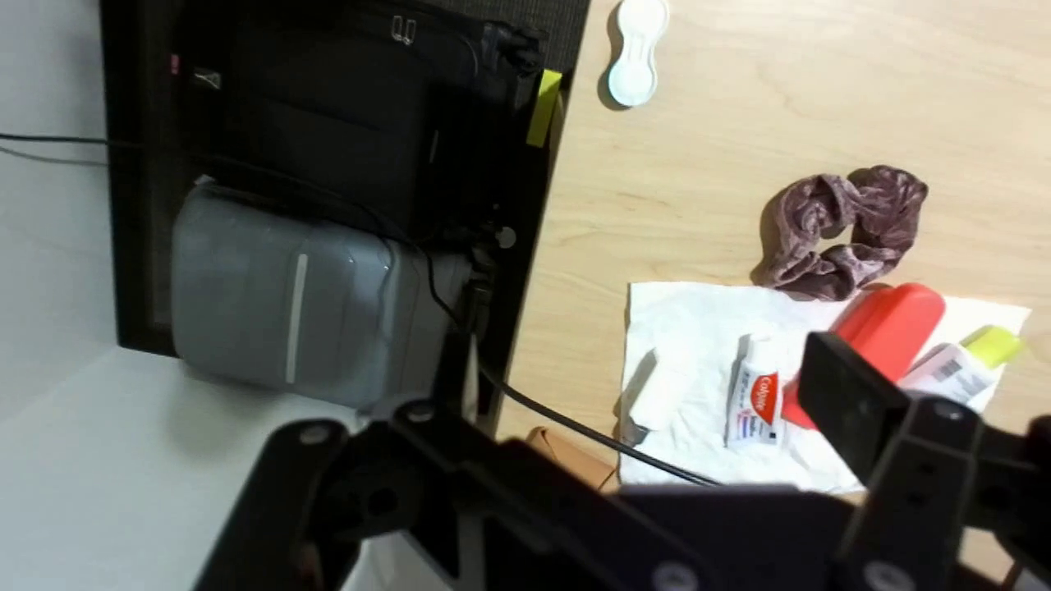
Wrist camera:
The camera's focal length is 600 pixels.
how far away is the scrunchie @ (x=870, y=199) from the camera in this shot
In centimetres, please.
Approximately 36.9 cm.
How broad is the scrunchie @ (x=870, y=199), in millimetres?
Roughly 92 mm.
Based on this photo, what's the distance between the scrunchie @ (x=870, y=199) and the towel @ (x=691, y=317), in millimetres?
It's about 135 mm.
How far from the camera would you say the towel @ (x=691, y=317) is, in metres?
Depth: 0.433 m.
